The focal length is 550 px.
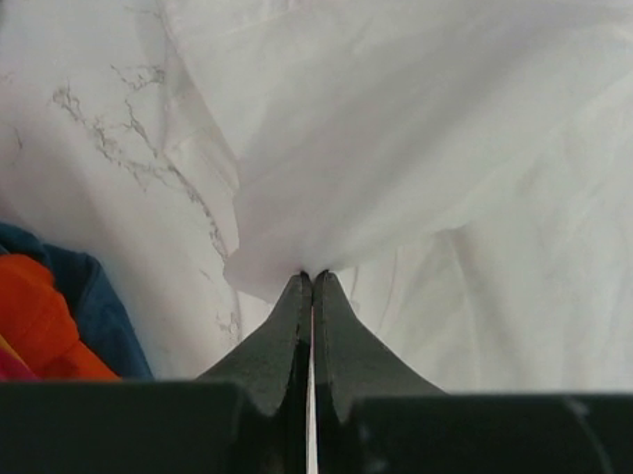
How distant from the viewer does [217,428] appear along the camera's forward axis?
0.033 meters

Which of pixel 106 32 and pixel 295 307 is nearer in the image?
pixel 295 307

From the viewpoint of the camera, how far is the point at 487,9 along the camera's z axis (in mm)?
259

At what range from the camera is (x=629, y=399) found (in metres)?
0.034

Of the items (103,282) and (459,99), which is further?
(103,282)

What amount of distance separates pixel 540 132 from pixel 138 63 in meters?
0.216

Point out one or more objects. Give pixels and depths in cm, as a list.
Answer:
- orange shirt [27, 306]: 25.8 cm
- blue shirt [95, 293]: 29.3 cm

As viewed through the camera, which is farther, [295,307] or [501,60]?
[501,60]

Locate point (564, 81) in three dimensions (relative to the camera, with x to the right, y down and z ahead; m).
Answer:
(0.113, -0.071, 0.244)

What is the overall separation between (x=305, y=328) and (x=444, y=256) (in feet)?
0.609

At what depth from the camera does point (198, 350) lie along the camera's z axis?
12.08 inches

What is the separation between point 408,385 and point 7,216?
1.036 feet

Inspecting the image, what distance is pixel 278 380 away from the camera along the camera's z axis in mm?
79

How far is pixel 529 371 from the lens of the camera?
0.898 ft

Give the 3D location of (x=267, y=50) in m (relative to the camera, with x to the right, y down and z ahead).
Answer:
(-0.025, -0.097, 0.280)

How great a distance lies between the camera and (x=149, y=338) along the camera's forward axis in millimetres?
312

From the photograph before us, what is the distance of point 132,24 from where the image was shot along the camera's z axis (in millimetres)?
301
